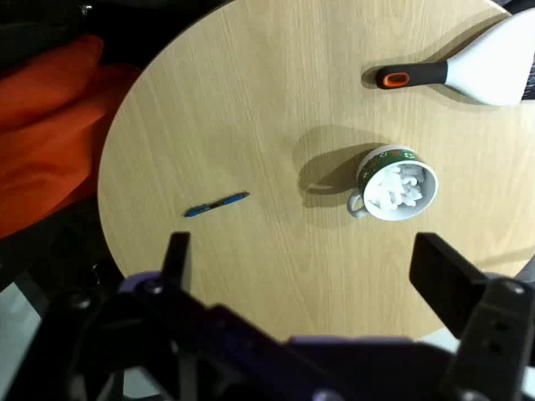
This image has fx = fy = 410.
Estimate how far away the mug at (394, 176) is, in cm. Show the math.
Actual size: about 13.3 cm
Endpoints: (389, 221), (398, 146)
Apparent size = sqrt((398 - 389)^2 + (221 - 146)^2) = 76 px
Depth = focal length * actual size / apparent size = 410 * 13.3 / 76 = 71.8 cm
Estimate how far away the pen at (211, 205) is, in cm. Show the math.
Actual size: about 14.2 cm
Endpoints: (183, 215), (249, 193)
Apparent size = sqrt((249 - 183)^2 + (215 - 193)^2) = 70 px
Depth = focal length * actual size / apparent size = 410 * 14.2 / 70 = 83.2 cm
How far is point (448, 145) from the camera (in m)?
0.728
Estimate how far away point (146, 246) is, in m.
0.886
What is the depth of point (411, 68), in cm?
62.4
